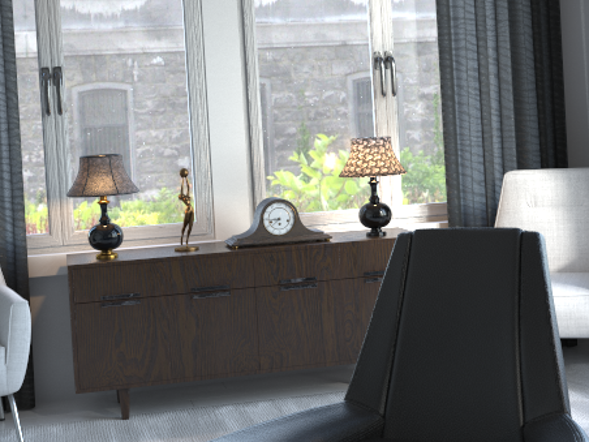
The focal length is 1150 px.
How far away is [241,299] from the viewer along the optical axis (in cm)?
447

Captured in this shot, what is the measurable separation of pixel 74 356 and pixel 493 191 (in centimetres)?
191

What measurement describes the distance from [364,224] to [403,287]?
181cm

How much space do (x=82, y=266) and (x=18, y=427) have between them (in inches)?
24.5

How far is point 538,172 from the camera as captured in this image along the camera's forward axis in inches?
193

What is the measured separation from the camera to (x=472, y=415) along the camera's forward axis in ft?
8.93

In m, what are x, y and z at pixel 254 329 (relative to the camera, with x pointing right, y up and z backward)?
(-0.15, -0.41, -4.49)

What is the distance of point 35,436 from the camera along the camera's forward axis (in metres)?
4.30

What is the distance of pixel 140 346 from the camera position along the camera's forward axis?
4.41 meters

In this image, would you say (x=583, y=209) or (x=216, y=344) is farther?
(x=583, y=209)

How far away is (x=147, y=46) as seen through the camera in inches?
190

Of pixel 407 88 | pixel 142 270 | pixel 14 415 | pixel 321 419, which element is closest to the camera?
pixel 321 419

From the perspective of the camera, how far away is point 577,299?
4.39 m

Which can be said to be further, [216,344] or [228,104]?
[228,104]

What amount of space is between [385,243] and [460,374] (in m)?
1.84

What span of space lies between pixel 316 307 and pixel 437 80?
1.24 m

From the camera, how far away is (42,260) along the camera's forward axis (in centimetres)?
472

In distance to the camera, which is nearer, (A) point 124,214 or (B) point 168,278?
(B) point 168,278

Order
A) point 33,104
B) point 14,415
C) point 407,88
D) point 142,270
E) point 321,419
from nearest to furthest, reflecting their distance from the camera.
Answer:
point 321,419
point 14,415
point 142,270
point 33,104
point 407,88

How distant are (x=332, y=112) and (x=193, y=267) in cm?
104

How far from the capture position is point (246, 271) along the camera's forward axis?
447cm

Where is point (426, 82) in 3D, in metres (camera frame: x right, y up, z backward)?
(0.59, 0.61, -5.09)

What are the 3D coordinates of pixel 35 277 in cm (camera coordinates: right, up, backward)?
(-105, -22, -472)
